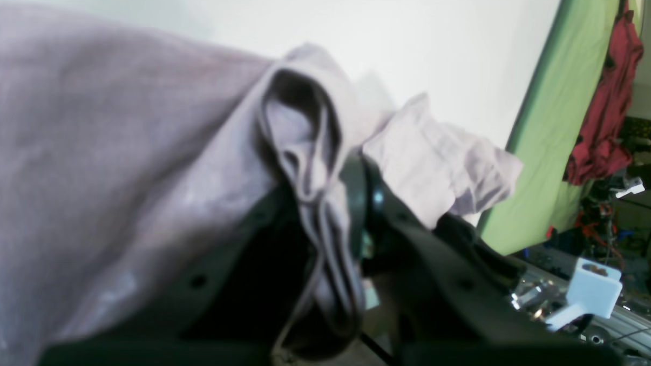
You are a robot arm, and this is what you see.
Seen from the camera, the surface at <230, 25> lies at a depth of 0.137 m.
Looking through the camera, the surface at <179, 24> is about 0.125 m away.
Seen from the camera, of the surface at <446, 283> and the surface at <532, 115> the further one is the surface at <532, 115>.
